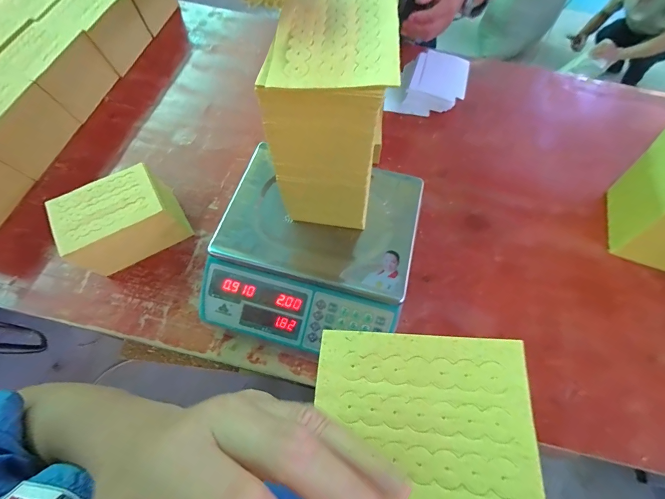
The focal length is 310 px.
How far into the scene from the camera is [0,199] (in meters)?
0.56

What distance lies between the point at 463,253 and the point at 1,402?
62.2 cm

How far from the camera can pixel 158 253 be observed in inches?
21.99

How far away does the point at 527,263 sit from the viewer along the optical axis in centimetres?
57.9

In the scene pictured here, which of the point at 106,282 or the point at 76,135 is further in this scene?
the point at 76,135

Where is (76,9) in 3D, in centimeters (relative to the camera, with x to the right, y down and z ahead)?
(-54.7, -51.2, 66.5)

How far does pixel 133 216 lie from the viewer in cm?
48.5

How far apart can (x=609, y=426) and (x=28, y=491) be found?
675 millimetres

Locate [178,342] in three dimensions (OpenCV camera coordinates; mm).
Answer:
(-247, 149, 500)

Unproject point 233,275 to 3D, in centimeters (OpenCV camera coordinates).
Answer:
(-15.0, 3.9, 46.9)

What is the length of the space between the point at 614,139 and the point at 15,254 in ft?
4.24

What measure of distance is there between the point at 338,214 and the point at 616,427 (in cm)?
52.7

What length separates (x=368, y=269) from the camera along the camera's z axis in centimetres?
45.4

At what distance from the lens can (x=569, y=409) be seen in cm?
47.4

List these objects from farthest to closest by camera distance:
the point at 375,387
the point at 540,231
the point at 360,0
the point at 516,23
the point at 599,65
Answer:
the point at 516,23 > the point at 599,65 > the point at 540,231 > the point at 360,0 > the point at 375,387

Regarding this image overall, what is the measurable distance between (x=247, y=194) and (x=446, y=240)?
37.7 centimetres

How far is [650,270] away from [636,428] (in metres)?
0.29

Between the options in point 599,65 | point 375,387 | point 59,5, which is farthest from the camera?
point 599,65

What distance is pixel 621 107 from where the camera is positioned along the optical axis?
0.81 meters

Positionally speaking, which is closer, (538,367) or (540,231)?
(538,367)

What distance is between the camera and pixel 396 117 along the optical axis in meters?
0.73

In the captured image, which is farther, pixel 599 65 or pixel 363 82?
pixel 599 65

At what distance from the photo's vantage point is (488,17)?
2047 mm
